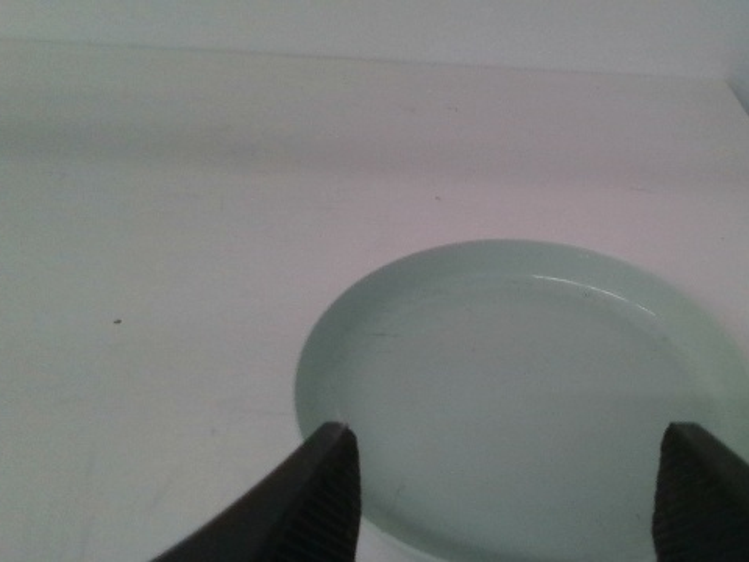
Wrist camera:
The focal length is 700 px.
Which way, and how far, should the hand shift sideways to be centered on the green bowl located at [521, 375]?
13 millimeters right
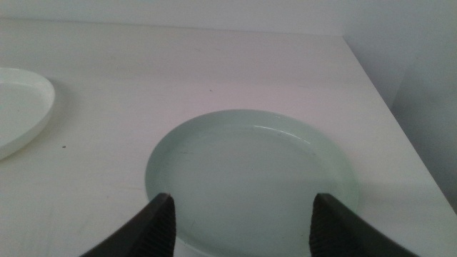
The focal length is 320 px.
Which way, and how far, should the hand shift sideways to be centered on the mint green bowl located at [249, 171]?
13 millimeters right
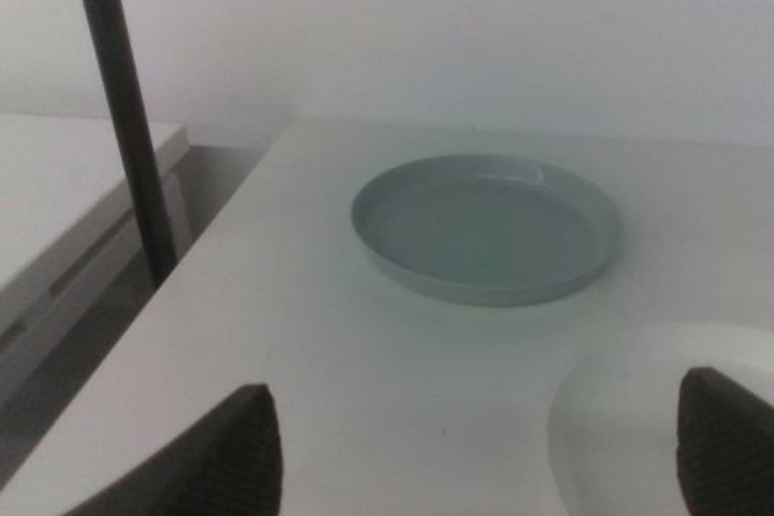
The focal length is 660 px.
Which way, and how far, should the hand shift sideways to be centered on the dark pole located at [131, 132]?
202 millimeters left
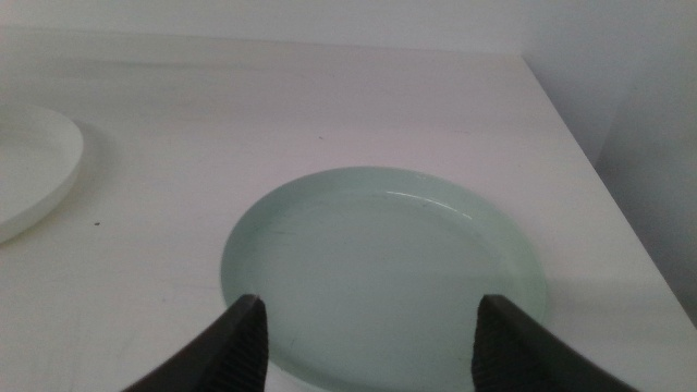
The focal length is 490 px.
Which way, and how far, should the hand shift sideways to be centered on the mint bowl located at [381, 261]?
14 millimeters right
